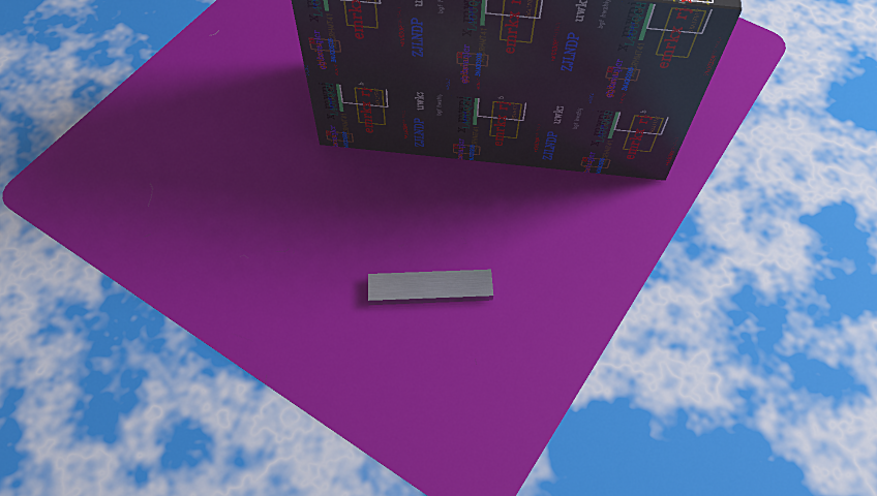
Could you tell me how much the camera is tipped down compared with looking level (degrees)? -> around 60°
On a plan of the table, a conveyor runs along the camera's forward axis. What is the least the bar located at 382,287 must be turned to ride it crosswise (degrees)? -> around 3°
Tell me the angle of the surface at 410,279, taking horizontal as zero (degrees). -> around 0°
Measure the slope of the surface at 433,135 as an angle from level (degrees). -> around 90°
